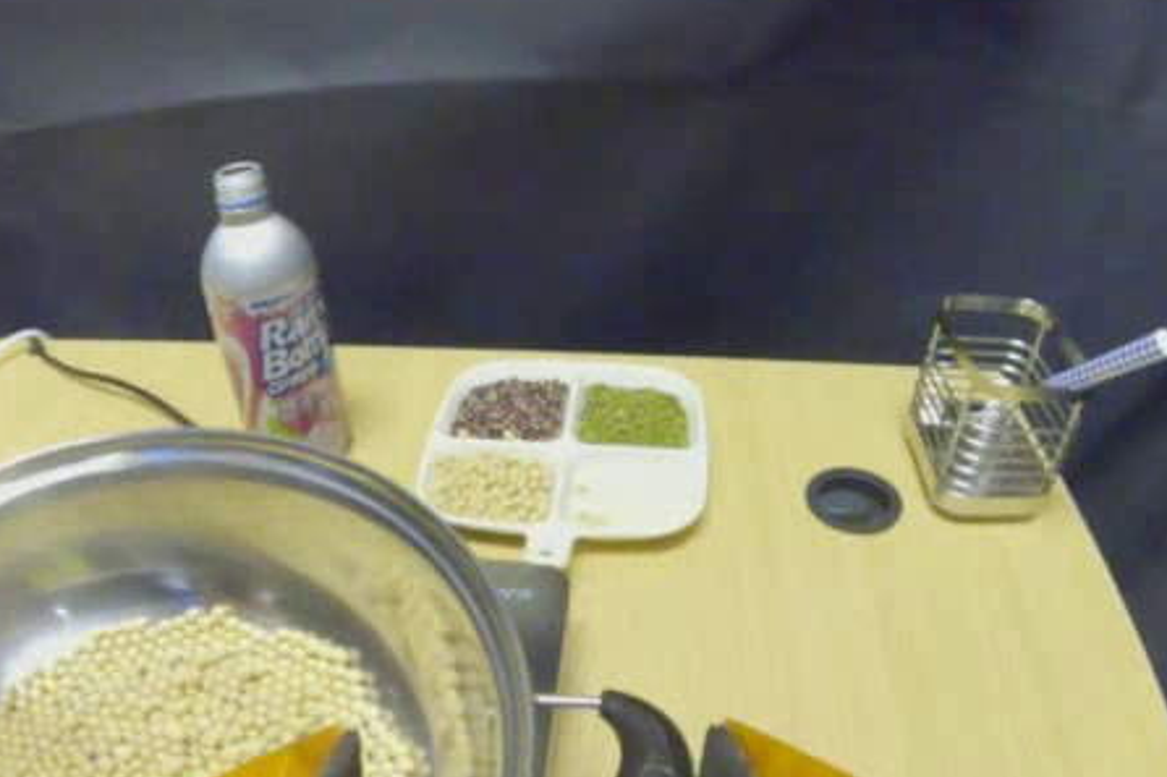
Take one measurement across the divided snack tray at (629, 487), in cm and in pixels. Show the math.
Real span ≈ 15.6 cm
Edges: (419, 461), (707, 461)
Apparent span = 707 - 419 = 288 px
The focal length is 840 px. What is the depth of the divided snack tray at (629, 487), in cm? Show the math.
Distance from the camera = focal length × real span / apparent span = 840 × 15.6 / 288 = 45.5 cm
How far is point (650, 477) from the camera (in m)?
0.431
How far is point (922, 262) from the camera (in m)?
0.586
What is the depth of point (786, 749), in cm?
13.1
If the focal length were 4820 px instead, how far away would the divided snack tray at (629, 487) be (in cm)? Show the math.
Distance from the camera = focal length × real span / apparent span = 4820 × 15.6 / 288 = 261.1 cm
